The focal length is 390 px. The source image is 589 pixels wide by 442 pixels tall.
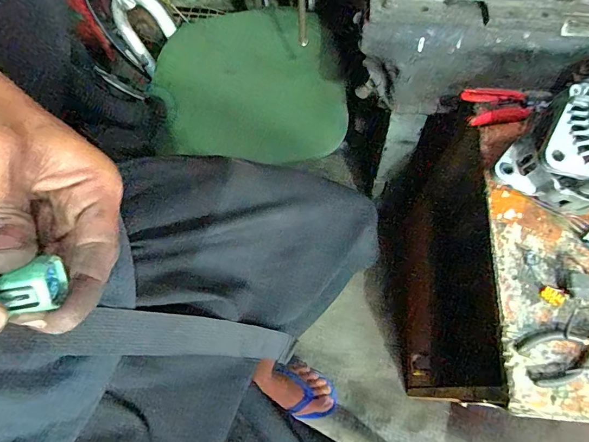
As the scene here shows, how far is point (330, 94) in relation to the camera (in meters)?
0.798

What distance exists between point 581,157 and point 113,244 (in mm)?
437

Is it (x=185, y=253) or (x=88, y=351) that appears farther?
(x=185, y=253)

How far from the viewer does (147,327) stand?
0.301m

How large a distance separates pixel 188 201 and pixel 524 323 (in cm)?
39.9

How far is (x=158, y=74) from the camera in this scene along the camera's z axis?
2.850ft

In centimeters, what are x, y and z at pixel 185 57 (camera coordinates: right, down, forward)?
(-24.5, -36.8, 88.4)

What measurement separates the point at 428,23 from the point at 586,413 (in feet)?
1.665

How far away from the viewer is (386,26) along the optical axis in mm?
544

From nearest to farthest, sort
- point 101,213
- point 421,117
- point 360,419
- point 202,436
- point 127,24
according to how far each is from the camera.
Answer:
1. point 101,213
2. point 202,436
3. point 421,117
4. point 360,419
5. point 127,24

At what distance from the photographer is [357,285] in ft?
3.115

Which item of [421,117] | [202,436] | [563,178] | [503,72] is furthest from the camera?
[421,117]

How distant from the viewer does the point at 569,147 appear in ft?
1.309

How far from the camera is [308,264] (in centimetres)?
45.2

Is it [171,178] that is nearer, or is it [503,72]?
[171,178]

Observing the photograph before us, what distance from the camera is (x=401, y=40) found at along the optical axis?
0.548 meters

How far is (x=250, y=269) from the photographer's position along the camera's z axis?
0.406m

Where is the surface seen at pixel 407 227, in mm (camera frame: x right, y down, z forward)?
(258, 15, 888)

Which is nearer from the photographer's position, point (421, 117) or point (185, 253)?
point (185, 253)

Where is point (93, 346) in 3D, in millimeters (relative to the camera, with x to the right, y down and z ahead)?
(-140, 87, 273)

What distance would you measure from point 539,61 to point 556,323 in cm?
35.3

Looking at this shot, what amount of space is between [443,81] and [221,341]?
491mm

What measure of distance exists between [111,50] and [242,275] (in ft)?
3.608
